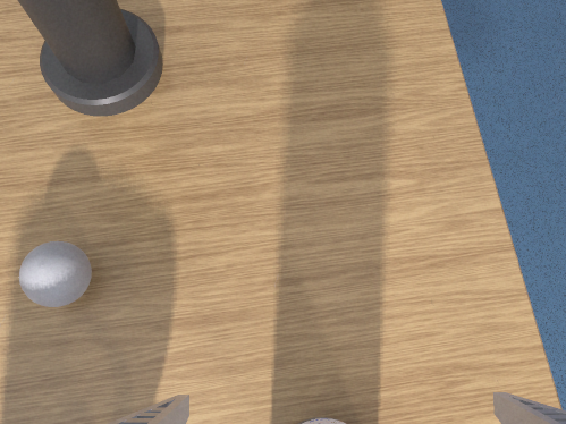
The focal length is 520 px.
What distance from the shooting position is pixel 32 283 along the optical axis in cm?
32.7

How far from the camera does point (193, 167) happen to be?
1.296 feet

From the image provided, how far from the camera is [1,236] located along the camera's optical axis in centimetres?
37.6

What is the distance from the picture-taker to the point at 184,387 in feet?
1.136

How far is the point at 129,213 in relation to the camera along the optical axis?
383mm

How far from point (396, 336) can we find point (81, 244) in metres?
0.231

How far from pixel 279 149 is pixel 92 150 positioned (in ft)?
0.465

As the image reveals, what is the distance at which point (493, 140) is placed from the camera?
4.528ft

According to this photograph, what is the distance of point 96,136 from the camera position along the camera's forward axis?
1.318 ft

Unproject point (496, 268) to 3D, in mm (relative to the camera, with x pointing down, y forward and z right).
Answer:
(41, 374, 156)

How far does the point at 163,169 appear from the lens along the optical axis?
39.4 cm

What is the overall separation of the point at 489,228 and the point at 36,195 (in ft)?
1.100

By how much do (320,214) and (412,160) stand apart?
86mm

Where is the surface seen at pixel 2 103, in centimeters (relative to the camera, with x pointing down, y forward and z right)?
(-8.4, 40.9, -21.7)
